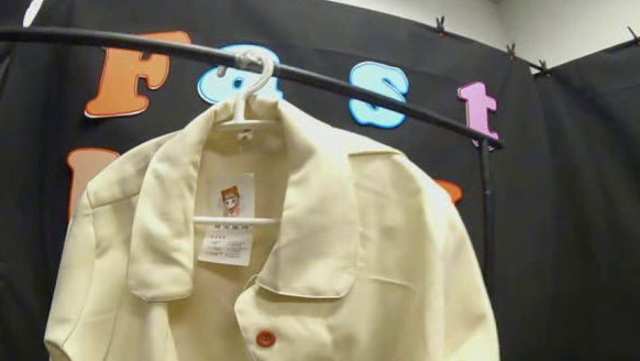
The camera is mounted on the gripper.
[request] Compute the depth of the spot at (536, 75) in camera coordinates.
1: 144.0 cm
2: 90.5 cm
3: 56.9 cm
[reply] 1
[request] How far is it from the spot at (536, 75) over to the spot at (210, 297)?
1: 549.2 cm
2: 178.3 cm
3: 312.9 cm
[reply] 2
[request] camera to the spot at (509, 218) longer than camera to the spot at (154, 216)?
1: No
2: Yes
[reply] 2
[request] In terms of distance to the camera, which is greater: the spot at (463, 309) or the spot at (210, 297)?
1: the spot at (463, 309)
2: the spot at (210, 297)
[reply] 2
[request] distance camera the spot at (558, 199)
1: 272.2 cm
2: 125.5 cm
[reply] 2
[request] What's the range from the camera to the spot at (165, 216)?
1: 15.6 cm
2: 28.8 cm
3: 4.5 cm
4: 8.4 cm
[reply] 2
